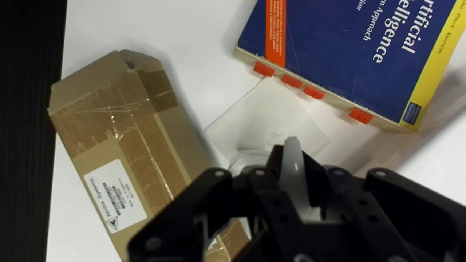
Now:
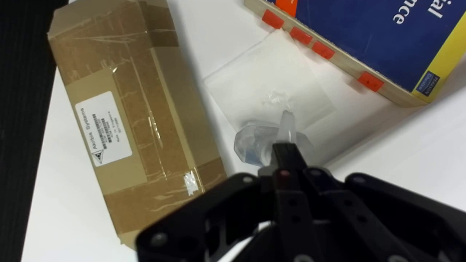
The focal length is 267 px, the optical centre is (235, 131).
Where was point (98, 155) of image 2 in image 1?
[113, 222]
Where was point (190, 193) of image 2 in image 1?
[208, 247]
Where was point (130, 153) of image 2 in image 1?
[145, 216]
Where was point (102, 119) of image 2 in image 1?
[113, 187]
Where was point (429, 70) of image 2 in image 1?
[411, 101]
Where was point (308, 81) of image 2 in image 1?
[303, 119]
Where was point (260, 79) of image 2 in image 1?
[258, 123]
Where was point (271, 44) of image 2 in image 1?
[264, 90]
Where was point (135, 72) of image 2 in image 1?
[141, 138]
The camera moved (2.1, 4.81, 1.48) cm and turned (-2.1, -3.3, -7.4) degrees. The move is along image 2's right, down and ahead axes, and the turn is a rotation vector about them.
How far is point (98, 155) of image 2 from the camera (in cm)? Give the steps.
Match in image 1: (113, 222)
Lens distortion: small
Corrected for the turn = (113, 222) rotated by (2.1, 3.3, 7.4) degrees = (123, 194)
Disparity in y = 194 - 155 = 39 px
Pixels from centre = 194 - 131 = 63 px
Depth = (focal length · move down - pixels from centre · move ahead) / disparity = (267 · 4.81 - 63 · 1.48) / 39 = (1284.27 - 93.24) / 39 = 1191.03 / 39 = 30.5 cm
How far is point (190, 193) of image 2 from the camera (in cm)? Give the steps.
Match in image 1: (208, 247)
Lens distortion: small
Corrected for the turn = (208, 247) rotated by (2.1, 3.3, 7.4) degrees = (210, 232)
Disparity in y = 232 - 193 = 39 px
Pixels from centre = 232 - 131 = 101 px
Depth = (focal length · move down - pixels from centre · move ahead) / disparity = (267 · 4.81 - 101 · 1.48) / 39 = (1284.27 - 149.48) / 39 = 1134.79 / 39 = 29.1 cm
